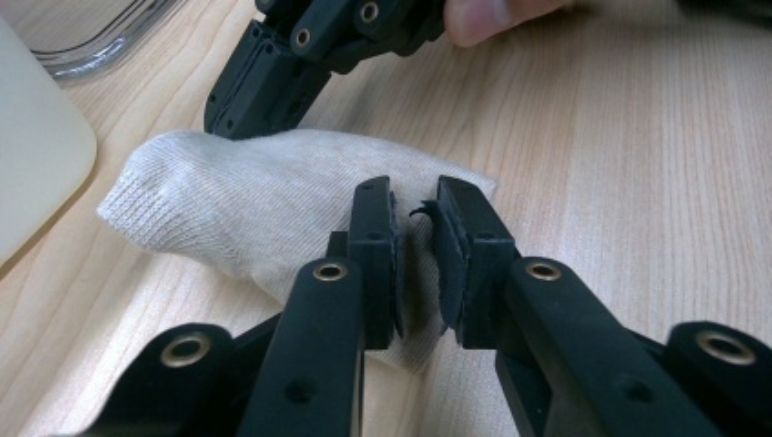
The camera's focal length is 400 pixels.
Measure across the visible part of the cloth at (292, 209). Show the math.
Physical span ≈ 4.4 cm
Edge pixels: (262, 288), (323, 131)
Span in the image = sqrt((323 - 262)^2 + (288 - 131)^2) = 168 px
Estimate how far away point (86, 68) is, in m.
0.17
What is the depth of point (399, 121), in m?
0.15
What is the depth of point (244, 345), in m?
0.06
